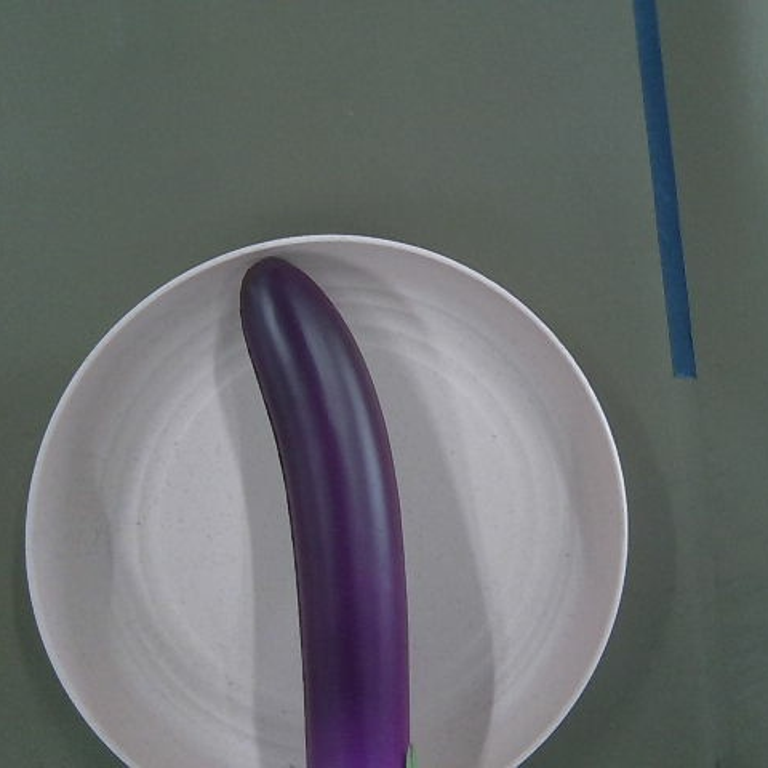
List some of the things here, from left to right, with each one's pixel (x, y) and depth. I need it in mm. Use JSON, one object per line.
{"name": "white plate", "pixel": [160, 572], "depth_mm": 299}
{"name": "purple eggplant", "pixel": [325, 415], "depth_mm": 268}
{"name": "blue tape strip", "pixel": [655, 63], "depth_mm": 332}

